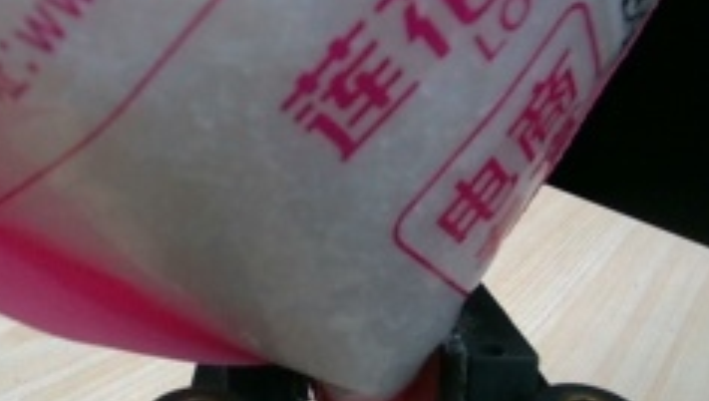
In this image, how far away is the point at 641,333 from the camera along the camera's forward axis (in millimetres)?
252

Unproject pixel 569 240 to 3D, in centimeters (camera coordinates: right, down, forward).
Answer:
(9.8, 1.9, 30.6)

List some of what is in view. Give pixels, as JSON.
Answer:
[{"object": "bag", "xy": [234, 127]}]

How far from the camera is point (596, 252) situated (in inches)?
11.84

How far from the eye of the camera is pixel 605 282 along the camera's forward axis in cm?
27.9

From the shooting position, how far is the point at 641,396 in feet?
0.71

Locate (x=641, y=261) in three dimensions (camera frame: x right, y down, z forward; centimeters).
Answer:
(12.8, 2.8, 30.1)

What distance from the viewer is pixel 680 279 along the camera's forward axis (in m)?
0.29

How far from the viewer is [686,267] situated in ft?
1.00

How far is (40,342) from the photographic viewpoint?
0.18 meters

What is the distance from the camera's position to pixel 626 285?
0.28m
